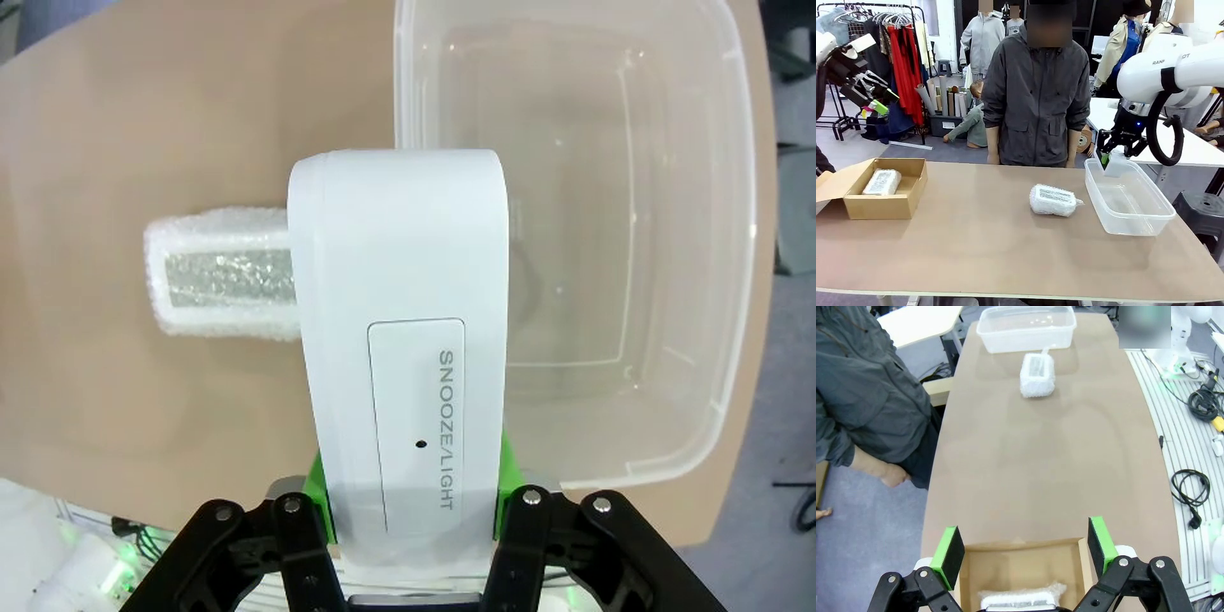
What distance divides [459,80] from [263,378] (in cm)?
29.8

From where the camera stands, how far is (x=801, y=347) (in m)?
1.155

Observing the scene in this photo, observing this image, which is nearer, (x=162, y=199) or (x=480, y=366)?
(x=480, y=366)

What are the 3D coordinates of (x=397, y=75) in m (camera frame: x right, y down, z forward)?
(-0.006, -0.127, 0.225)

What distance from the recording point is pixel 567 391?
368 millimetres

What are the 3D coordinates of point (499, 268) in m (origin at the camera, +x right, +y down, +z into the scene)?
(0.018, -0.009, 0.091)

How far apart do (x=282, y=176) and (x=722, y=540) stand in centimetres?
197.6

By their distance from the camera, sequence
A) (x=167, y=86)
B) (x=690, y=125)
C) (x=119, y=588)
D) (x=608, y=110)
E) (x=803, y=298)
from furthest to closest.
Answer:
1. (x=803, y=298)
2. (x=119, y=588)
3. (x=167, y=86)
4. (x=608, y=110)
5. (x=690, y=125)

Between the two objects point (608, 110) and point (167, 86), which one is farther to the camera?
point (167, 86)

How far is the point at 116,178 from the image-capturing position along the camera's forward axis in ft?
1.199

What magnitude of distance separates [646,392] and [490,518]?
11.36 inches

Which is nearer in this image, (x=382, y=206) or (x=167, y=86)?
(x=382, y=206)

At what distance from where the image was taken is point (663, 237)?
32.1cm

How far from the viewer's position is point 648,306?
0.340 m

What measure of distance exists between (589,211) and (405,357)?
0.284 meters

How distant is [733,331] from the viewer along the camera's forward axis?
0.246 m

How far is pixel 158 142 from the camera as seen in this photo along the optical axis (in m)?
0.352

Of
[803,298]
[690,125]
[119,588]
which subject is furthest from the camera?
[803,298]

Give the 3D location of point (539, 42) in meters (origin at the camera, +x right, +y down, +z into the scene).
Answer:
(0.097, -0.204, 0.299)

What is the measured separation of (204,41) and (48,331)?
0.366 m

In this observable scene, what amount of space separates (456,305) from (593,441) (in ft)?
0.857

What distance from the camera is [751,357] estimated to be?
34.4 cm

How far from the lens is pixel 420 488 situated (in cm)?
11.0
